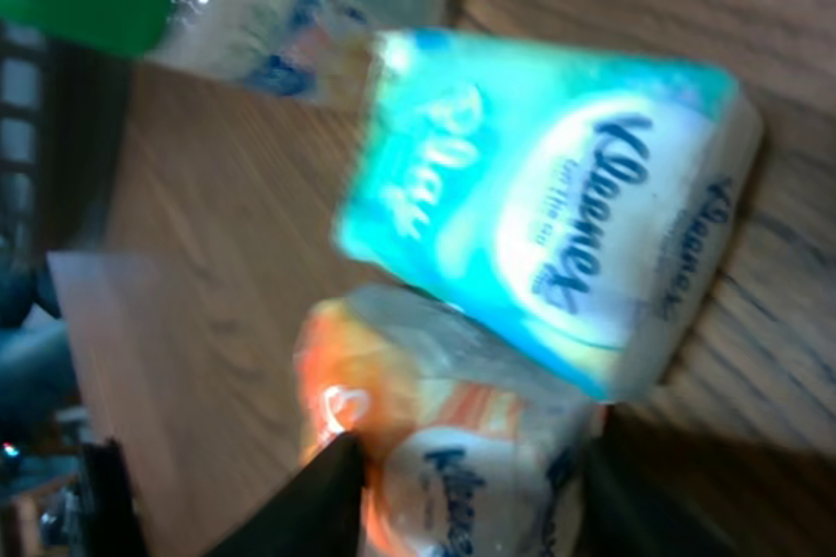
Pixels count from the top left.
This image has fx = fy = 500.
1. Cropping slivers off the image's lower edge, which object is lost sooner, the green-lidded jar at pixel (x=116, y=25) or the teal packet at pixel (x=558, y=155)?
the teal packet
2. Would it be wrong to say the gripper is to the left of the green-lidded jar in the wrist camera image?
yes
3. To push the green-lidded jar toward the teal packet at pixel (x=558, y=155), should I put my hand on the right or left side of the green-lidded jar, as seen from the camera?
left
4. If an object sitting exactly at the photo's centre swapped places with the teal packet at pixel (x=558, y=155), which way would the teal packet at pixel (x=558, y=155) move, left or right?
left
